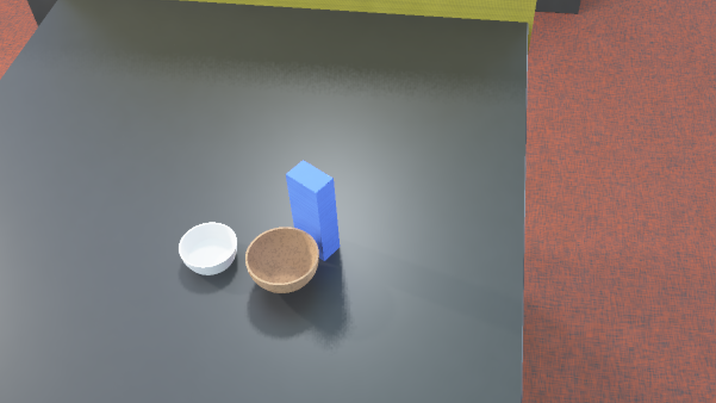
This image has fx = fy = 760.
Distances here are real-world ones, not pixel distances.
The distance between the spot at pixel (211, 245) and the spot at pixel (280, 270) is 12.8 cm.
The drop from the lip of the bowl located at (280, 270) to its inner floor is 5.5 cm.
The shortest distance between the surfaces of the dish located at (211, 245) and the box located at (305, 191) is 9.3 cm.
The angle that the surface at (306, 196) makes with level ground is 89 degrees.
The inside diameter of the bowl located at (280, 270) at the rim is 10.5 cm.
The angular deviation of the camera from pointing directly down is 42 degrees.
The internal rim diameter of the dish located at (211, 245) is 8.6 cm.
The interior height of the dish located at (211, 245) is 2.9 cm.
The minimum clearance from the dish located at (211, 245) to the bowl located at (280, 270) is 3.4 cm.
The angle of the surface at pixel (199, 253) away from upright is 90 degrees.
